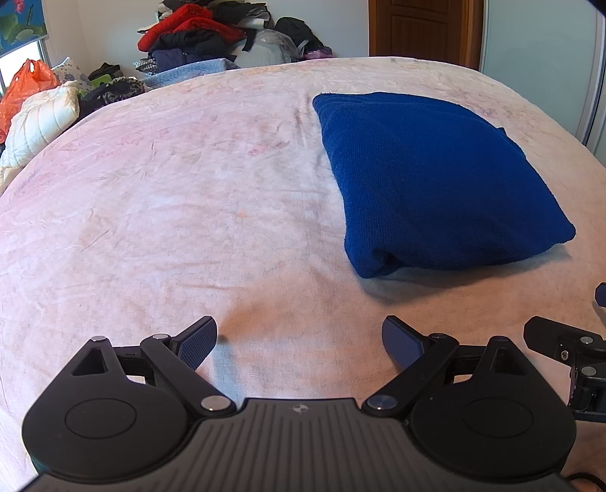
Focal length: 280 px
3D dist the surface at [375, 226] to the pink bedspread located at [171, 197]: 201 millimetres.
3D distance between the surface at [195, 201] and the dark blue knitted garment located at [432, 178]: 204 millimetres.
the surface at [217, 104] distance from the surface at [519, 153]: 452 millimetres.
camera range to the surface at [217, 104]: 434 millimetres.
